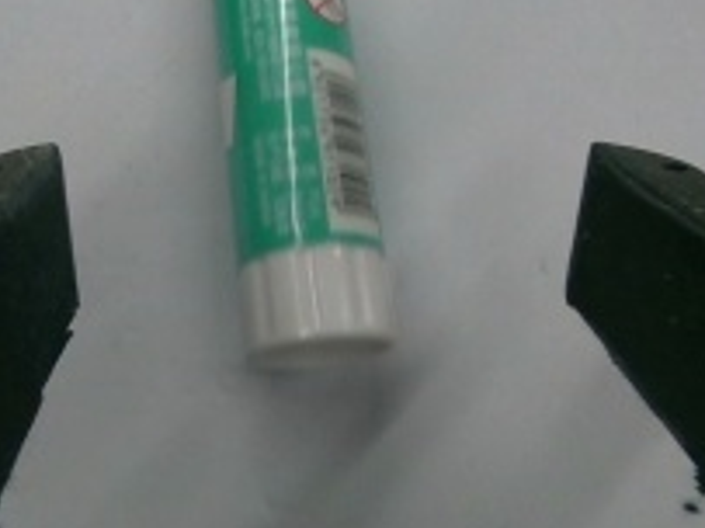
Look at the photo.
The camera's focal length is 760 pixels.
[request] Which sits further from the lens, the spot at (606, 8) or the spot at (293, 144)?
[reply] The spot at (606, 8)
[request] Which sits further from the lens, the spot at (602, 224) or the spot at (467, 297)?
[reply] The spot at (467, 297)
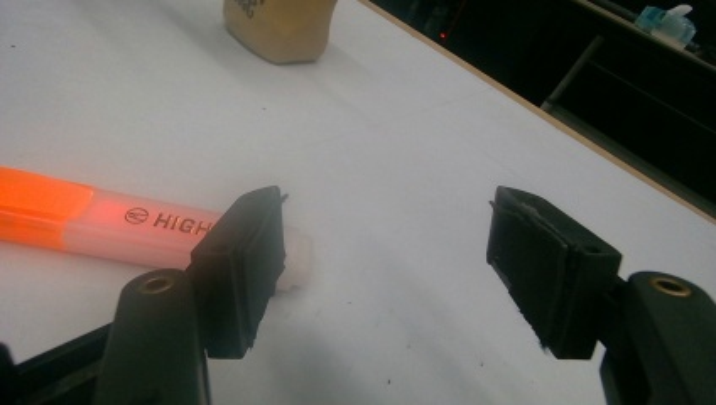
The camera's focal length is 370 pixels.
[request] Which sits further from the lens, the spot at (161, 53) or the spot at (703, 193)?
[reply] The spot at (703, 193)
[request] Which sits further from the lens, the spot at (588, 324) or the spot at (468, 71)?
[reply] The spot at (468, 71)
